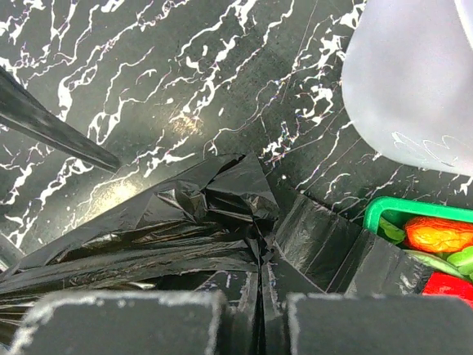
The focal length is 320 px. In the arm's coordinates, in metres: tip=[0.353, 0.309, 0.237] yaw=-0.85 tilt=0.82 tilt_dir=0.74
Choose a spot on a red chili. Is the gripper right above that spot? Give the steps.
Red chili: pixel (442, 284)
Spot straight below the gripper: (269, 207)
Error right in the image: about 0.171 m
Error up in the image: about -0.073 m
Image right, in the arm's axes = (cos(yaw), sin(yaw)) = (cos(-0.85), sin(-0.85)) = (0.660, -0.751)
Image up, in the arm's axes = (-sin(yaw), cos(yaw)) = (0.751, 0.660)
Move = error right * image right + error up * image up = 0.171 * (0.660, -0.751) + (-0.073) * (0.751, 0.660) = (0.058, -0.177) m
New position = tip + move = (0.353, 0.309) + (0.058, -0.177) = (0.411, 0.132) m
Distance to move = sqrt(0.058^2 + (-0.177)^2) = 0.186 m
Lined up (within 0.02 m)? 0.186 >= 0.02, so no
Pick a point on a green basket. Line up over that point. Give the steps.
Green basket: pixel (409, 208)
Spot straight below the gripper: (269, 207)
Error right in the image: about 0.135 m
Error up in the image: about 0.002 m
Image right, in the arm's axes = (cos(yaw), sin(yaw)) = (cos(-0.85), sin(-0.85)) = (0.660, -0.751)
Image up, in the arm's axes = (-sin(yaw), cos(yaw)) = (0.751, 0.660)
Move = error right * image right + error up * image up = 0.135 * (0.660, -0.751) + 0.002 * (0.751, 0.660) = (0.091, -0.100) m
New position = tip + move = (0.353, 0.309) + (0.091, -0.100) = (0.444, 0.209) m
Distance to move = sqrt(0.091^2 + (-0.100)^2) = 0.135 m
Already lined up (within 0.02 m)? 0.135 >= 0.02, so no
